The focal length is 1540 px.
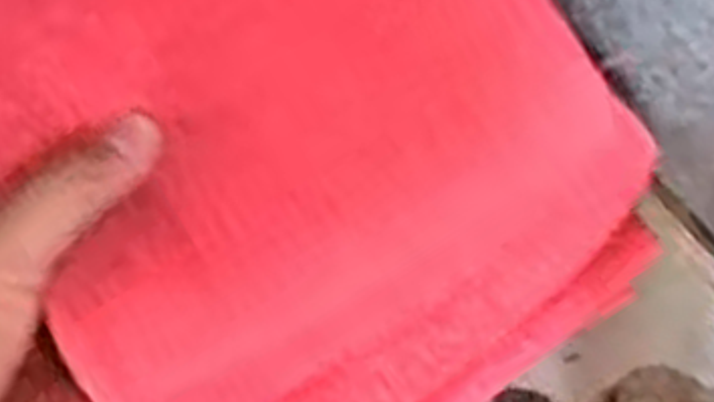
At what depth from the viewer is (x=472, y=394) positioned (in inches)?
17.44

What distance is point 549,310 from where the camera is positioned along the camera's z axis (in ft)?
1.45

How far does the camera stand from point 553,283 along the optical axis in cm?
43.3

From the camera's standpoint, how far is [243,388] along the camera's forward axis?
398 mm

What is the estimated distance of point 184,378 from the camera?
387mm

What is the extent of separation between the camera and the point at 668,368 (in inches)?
18.41

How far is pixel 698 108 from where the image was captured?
0.42 metres

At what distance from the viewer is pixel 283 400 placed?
40.7 cm

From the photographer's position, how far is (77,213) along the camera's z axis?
1.274 feet
